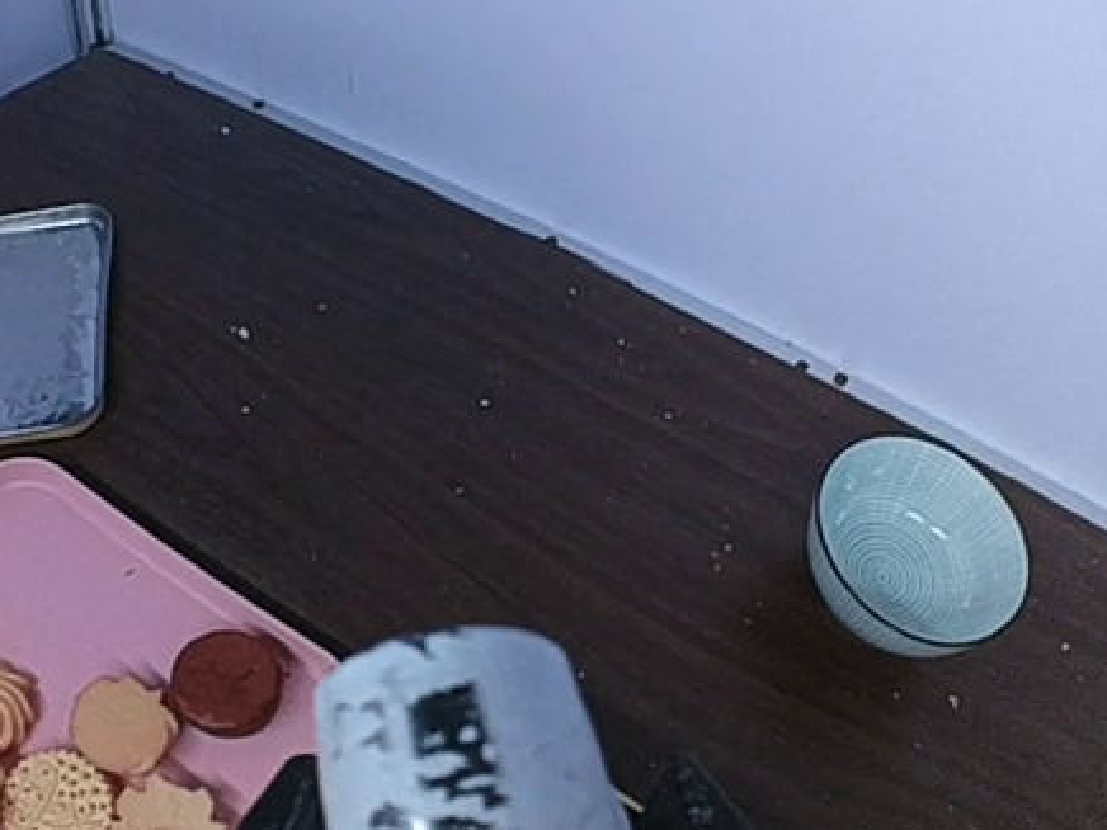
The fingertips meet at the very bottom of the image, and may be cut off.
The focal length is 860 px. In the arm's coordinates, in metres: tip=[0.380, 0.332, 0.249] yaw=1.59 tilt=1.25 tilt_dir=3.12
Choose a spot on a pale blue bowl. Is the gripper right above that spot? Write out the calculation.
Pale blue bowl: pixel (917, 554)
Where the gripper would land: (490, 792)
Offset right in the image ≈ 0.228 m
Offset up in the image ≈ 0.168 m
Image right, in the arm's axes = (cos(yaw), sin(yaw)) = (cos(1.59), sin(1.59)) = (-0.019, 1.000)
Image up, in the arm's axes = (-sin(yaw), cos(yaw)) = (-1.000, -0.019)
Move = offset right · image right + offset up · image up = 0.228 · (-0.019, 1.000) + 0.168 · (-1.000, -0.019) = (-0.172, 0.225) m
Target = tip + move = (0.380, 0.332) + (-0.172, 0.225) = (0.208, 0.557) m
Distance to move = √((-0.172)² + 0.225²) = 0.283 m
Lined up (within 0.02 m)? 0.283 ≥ 0.02, so no
